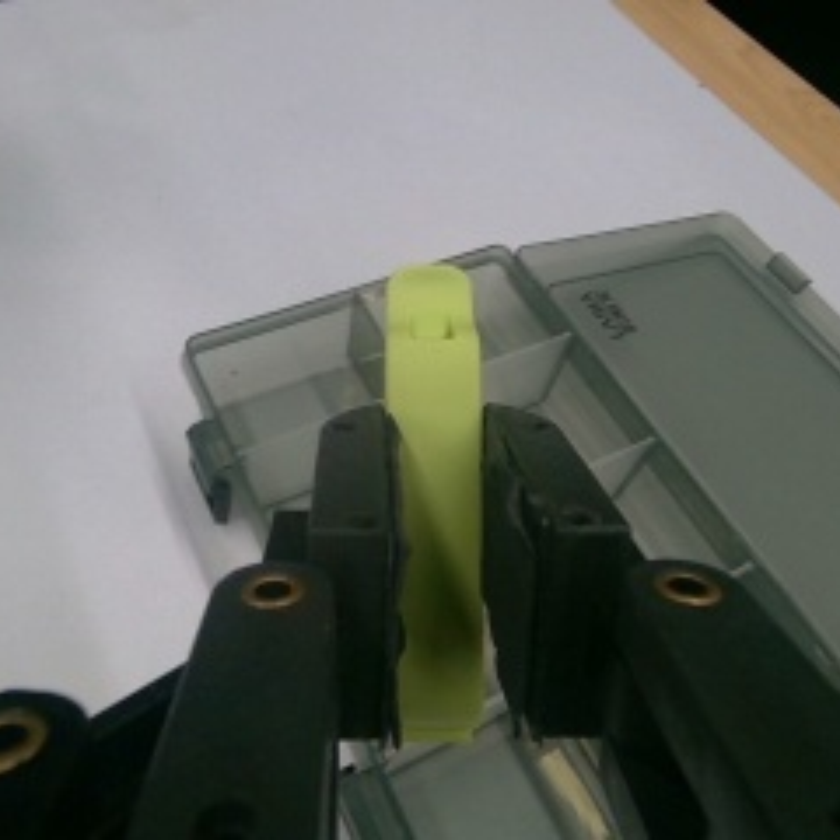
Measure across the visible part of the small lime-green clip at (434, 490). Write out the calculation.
Actual size ≈ 5.6 cm
Opposite edges: (434, 267), (434, 740)
Size in pixels = 740 - 267 = 473 px
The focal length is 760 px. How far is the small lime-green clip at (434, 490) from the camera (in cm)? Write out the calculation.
Depth = focal length · actual size / size in pixels = 760 · 5.6 / 473 = 9.0 cm
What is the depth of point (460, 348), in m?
0.09
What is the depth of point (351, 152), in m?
0.38
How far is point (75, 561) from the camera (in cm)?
25.4
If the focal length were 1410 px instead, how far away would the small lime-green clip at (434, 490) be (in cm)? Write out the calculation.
Depth = focal length · actual size / size in pixels = 1410 · 5.6 / 473 = 16.7 cm
